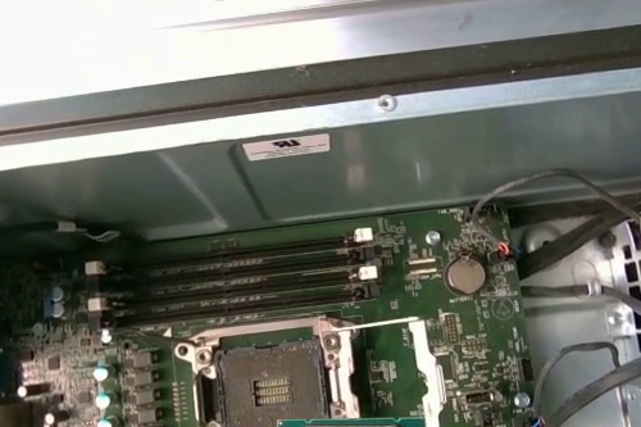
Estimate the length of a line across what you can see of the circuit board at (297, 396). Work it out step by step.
Real size ≈ 27.5 cm
Edges: (32, 425), (528, 372)
Apparent size = √((528 - 32)² + (425 - 372)²) = 499 px
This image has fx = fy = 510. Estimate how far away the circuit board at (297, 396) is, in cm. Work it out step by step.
Distance from the camera = focal length · real size / apparent size = 510 · 27.5 / 499 = 28.1 cm
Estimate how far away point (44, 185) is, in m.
0.189
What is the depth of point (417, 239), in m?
0.286
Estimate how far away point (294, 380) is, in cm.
27.6
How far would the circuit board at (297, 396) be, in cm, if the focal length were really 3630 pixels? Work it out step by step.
Distance from the camera = focal length · real size / apparent size = 3630 · 27.5 / 499 = 200.1 cm
